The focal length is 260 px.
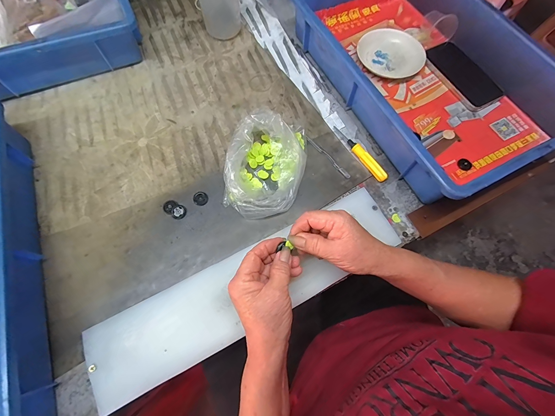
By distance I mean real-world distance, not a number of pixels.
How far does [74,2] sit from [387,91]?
545 millimetres

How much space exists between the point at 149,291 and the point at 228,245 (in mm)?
112

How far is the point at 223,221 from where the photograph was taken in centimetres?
36.3

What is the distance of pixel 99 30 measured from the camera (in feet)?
1.24

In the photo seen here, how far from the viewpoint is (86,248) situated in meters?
0.34

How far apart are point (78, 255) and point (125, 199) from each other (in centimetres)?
9.1

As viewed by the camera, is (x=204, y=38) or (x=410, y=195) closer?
(x=410, y=195)

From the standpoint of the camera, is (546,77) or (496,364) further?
(546,77)

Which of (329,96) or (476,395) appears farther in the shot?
(329,96)

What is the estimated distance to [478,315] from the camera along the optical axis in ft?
0.93

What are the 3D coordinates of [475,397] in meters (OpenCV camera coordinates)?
(0.145, 0.139, 0.190)

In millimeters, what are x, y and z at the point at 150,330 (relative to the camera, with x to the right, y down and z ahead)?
(-148, 143, 303)

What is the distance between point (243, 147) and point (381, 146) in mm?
215

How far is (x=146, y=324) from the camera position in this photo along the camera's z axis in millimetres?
305

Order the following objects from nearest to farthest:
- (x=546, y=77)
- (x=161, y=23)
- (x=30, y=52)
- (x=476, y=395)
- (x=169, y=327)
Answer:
(x=476, y=395) < (x=169, y=327) < (x=30, y=52) < (x=546, y=77) < (x=161, y=23)

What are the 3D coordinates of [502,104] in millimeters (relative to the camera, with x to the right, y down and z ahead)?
(376, -173, 433)

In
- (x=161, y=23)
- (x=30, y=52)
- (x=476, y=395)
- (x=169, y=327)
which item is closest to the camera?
(x=476, y=395)

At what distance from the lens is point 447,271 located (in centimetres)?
29.1

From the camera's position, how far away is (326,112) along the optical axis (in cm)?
43.6

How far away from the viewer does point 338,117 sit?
434mm

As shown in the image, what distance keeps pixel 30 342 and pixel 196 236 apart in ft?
0.64

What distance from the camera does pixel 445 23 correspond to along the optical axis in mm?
467

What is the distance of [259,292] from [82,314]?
0.23 metres
